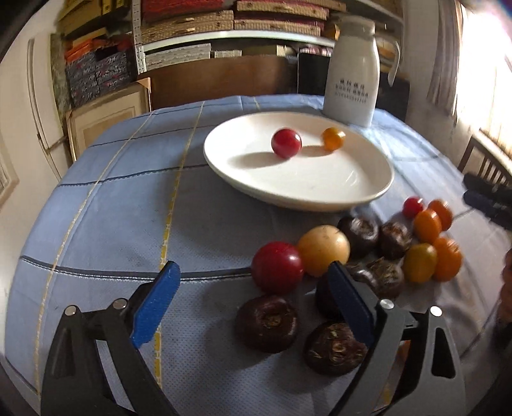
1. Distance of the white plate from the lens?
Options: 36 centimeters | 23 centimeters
23 centimeters
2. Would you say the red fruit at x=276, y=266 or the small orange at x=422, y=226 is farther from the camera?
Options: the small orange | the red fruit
the small orange
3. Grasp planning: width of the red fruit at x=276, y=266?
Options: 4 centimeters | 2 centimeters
4 centimeters
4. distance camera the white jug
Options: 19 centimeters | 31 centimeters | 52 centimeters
31 centimeters
